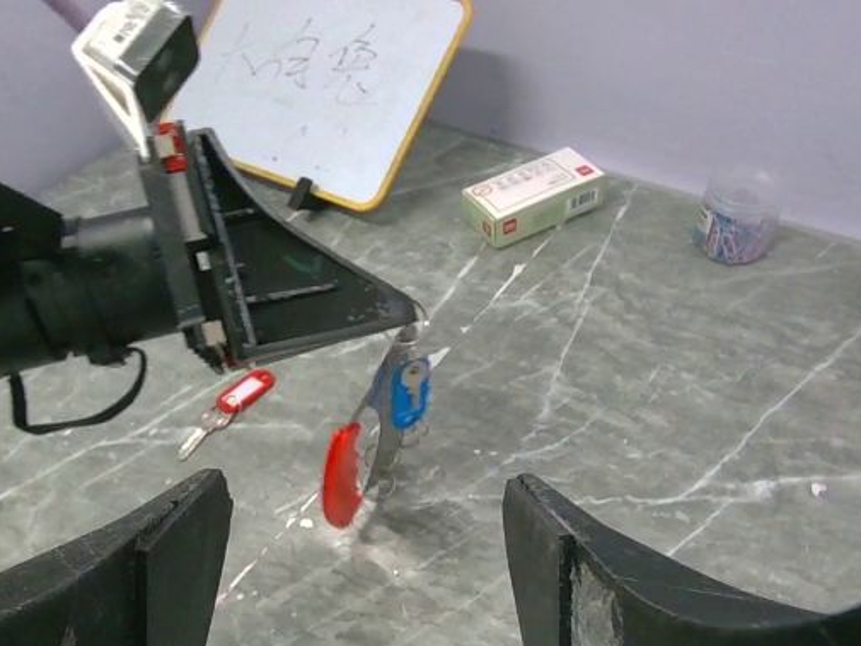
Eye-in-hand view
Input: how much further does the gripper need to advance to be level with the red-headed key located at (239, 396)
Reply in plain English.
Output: Around 23.7 centimetres to go.
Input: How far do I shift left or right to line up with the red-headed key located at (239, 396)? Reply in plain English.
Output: From here, 11.0 centimetres left.
